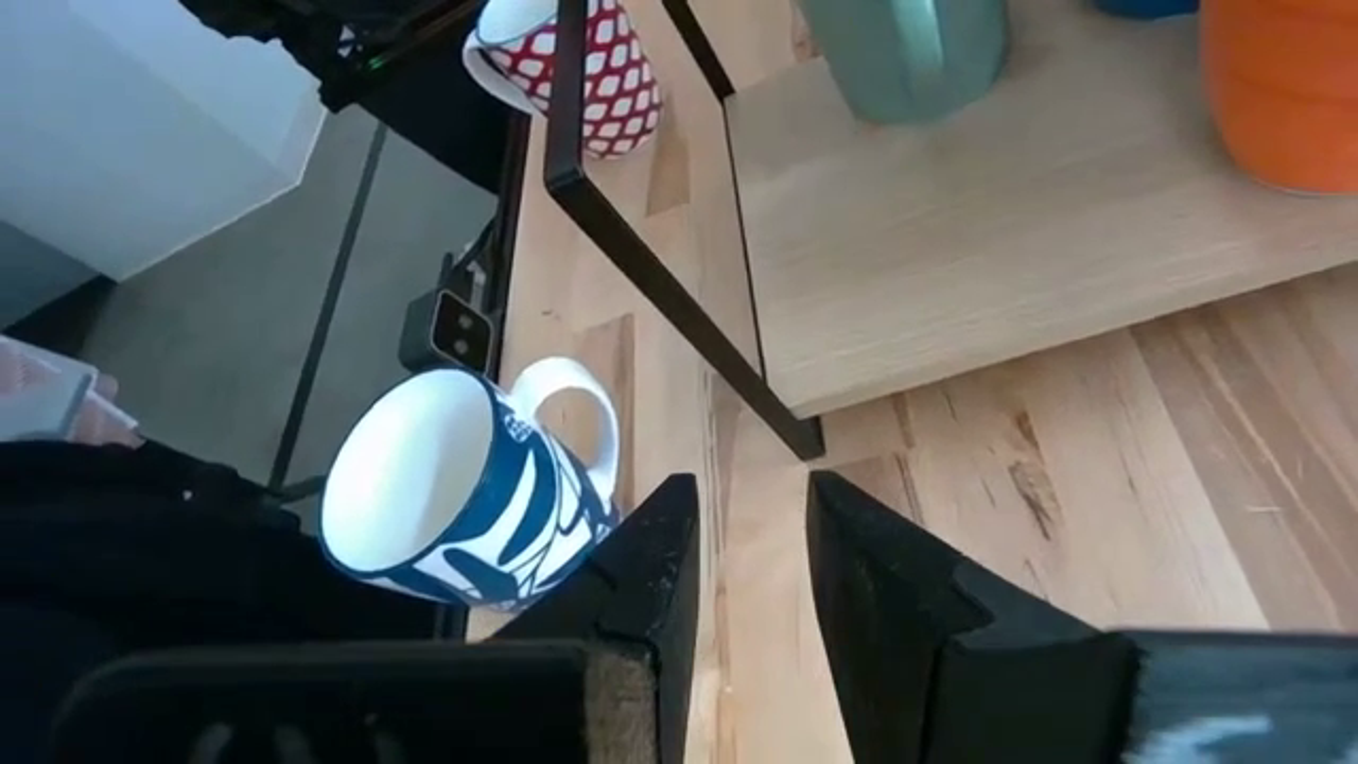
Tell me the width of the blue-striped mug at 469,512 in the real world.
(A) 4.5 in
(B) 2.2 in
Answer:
(A) 4.5 in
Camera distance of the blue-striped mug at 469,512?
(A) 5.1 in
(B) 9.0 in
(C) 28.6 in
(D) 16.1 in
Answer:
(B) 9.0 in
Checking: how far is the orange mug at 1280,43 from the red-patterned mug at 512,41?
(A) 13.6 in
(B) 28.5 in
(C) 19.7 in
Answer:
(A) 13.6 in
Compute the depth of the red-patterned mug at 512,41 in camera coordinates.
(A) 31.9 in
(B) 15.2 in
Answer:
(B) 15.2 in
